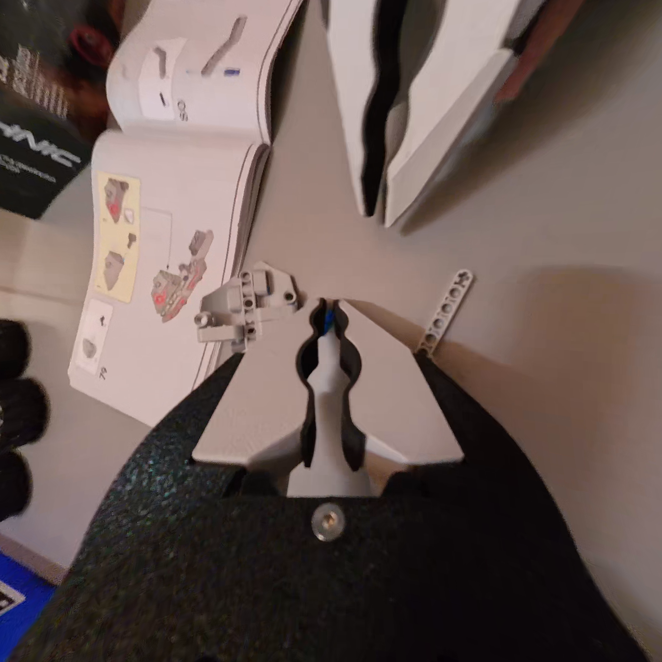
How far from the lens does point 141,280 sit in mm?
194

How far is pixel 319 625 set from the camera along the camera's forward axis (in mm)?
39

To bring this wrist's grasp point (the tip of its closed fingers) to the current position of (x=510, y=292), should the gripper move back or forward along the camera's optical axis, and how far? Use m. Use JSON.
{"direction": "back", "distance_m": 0.024}

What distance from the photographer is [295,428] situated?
0.232 feet

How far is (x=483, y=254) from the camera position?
0.436 ft

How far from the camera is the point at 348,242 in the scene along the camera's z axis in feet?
0.504

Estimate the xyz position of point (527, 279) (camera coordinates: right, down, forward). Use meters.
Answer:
(0.090, -0.024, 0.127)

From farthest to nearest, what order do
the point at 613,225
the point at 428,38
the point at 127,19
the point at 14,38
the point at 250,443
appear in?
the point at 127,19, the point at 14,38, the point at 428,38, the point at 613,225, the point at 250,443

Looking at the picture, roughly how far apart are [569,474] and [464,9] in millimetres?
168

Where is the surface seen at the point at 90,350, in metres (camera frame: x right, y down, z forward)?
(-0.181, 0.014, 0.209)

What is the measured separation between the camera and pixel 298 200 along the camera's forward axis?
16.4cm

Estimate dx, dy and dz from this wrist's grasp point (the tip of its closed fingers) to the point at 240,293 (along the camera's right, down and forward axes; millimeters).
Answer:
(-52, -7, 8)

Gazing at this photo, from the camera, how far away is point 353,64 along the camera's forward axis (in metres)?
0.097

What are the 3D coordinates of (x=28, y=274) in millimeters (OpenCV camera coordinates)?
(-259, -48, 238)

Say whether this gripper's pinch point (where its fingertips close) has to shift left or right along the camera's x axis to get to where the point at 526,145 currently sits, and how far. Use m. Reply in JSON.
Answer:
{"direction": "right", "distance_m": 0.091}

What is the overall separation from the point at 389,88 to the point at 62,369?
0.289m

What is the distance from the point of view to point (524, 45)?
0.250ft

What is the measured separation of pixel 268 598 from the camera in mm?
41

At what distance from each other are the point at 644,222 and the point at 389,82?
0.388 feet

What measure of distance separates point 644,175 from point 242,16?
231 mm

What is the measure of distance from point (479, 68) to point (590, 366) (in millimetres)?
120

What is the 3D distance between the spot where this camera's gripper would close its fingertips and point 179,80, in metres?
0.169

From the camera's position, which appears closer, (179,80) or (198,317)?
(198,317)

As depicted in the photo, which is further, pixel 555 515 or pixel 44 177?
pixel 44 177

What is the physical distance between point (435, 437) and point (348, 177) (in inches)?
5.58

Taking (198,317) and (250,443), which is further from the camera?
(198,317)

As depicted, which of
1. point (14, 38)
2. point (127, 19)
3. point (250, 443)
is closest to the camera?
point (250, 443)
